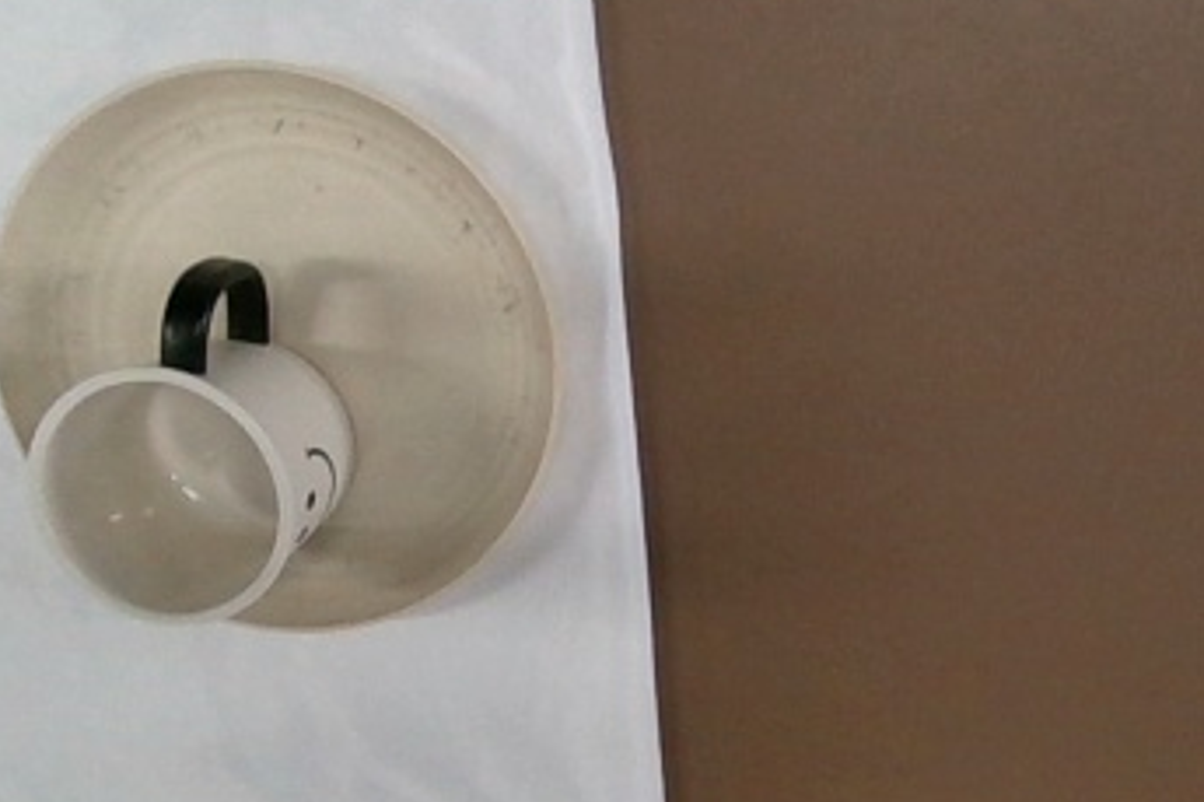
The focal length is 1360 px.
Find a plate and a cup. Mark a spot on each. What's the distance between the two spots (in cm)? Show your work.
Plate: pixel (400, 271), depth ≈ 53.7 cm
Cup: pixel (190, 471), depth ≈ 56.1 cm
Difference in the image plane ≈ 12.3 cm
Depth difference = 56.1 - 53.7 = 2.4 cm
Straight-line distance = √(difference in the image plane² + depth difference²) = √(12.3² + 2.4²) = 12.5 cm
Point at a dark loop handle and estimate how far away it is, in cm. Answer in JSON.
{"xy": [222, 278], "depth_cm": 49.0}
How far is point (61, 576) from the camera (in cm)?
58.5
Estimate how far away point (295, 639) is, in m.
0.589
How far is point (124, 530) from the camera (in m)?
0.553
